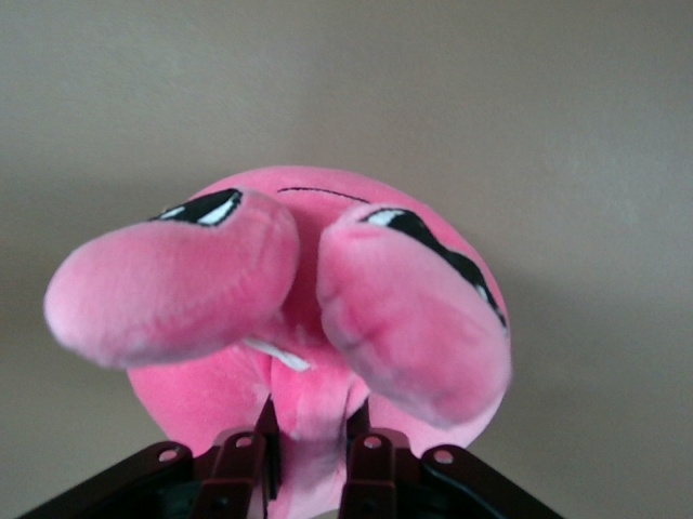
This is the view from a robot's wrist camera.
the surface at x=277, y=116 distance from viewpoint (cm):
25
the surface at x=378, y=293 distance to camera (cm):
13
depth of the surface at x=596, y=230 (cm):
25
